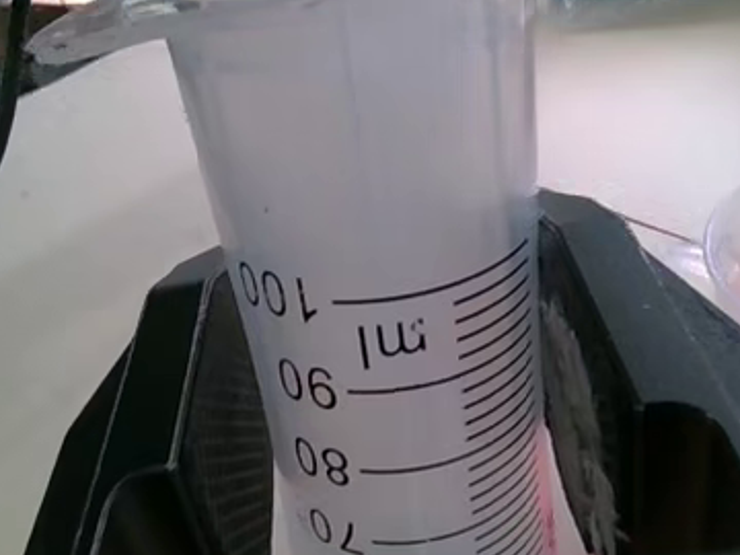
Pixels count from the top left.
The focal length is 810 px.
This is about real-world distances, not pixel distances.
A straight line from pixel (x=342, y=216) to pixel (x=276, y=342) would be 0.7 in long.
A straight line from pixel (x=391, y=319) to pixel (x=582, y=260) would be 0.7 in long.
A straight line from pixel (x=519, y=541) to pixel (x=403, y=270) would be 1.6 in long.
